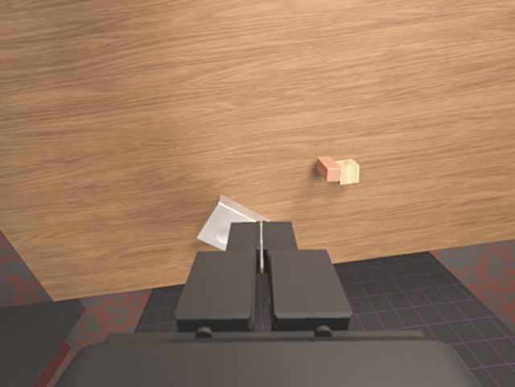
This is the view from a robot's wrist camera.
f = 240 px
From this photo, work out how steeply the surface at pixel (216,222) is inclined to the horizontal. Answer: About 0 deg.
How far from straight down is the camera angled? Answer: About 26 deg.
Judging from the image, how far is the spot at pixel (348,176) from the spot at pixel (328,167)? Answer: About 2 inches.
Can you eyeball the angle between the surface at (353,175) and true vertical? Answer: About 90 deg.
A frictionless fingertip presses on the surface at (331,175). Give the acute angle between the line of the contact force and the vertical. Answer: About 2 deg.
